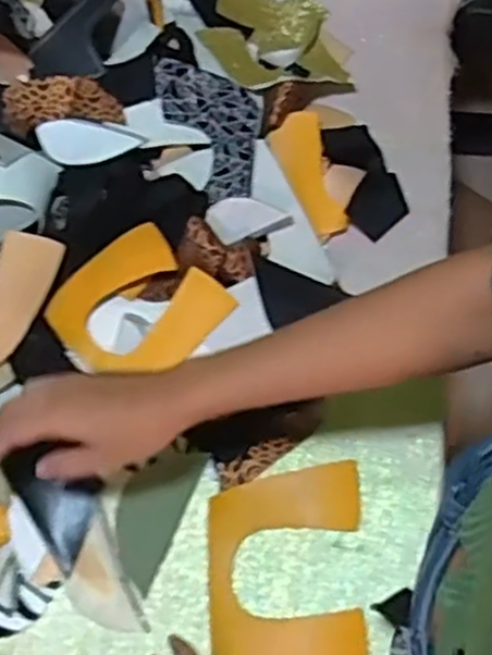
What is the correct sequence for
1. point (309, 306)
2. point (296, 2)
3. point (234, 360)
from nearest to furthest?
point (234, 360) < point (309, 306) < point (296, 2)

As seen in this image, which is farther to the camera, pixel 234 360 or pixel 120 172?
pixel 120 172

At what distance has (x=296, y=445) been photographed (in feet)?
2.24

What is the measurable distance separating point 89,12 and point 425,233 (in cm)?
37.5

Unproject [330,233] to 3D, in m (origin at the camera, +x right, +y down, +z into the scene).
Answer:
(0.078, -0.089, 0.734)

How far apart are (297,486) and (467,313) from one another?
260 mm

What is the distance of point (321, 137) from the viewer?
732 mm

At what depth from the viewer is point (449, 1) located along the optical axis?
821 mm

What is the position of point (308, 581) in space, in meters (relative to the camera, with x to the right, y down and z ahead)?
(0.048, 0.190, 0.646)

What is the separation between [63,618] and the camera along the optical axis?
2.128 feet

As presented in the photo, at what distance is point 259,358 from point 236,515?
0.19 m

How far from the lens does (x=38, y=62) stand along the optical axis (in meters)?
0.72

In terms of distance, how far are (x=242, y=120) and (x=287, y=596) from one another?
39.9 centimetres

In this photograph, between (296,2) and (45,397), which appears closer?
(45,397)

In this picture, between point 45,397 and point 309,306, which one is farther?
point 309,306

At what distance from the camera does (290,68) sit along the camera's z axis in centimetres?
79.1

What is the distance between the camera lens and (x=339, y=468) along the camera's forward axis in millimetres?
668

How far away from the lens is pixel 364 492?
2.175 ft

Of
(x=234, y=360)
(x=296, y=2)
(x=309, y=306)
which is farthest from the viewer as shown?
(x=296, y=2)

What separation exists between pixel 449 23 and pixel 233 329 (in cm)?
42.2

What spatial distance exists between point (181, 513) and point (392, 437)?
0.18 m

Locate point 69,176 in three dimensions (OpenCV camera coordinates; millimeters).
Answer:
(-153, -131, 683)

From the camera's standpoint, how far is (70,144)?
71.2cm
